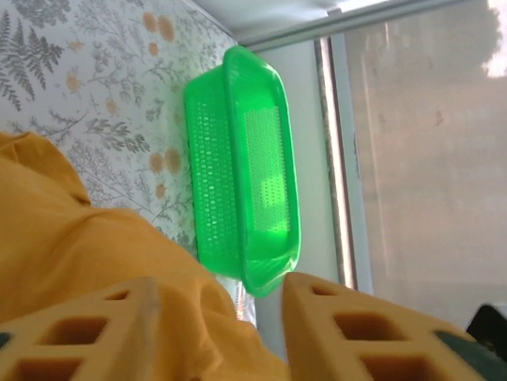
Query: What length does the green basket have? A rough figure will do.
Result: 35 centimeters, roughly.
Query: What's the distance from my viewpoint to the green basket? A rough figure will do.
Result: It's 75 centimeters away.
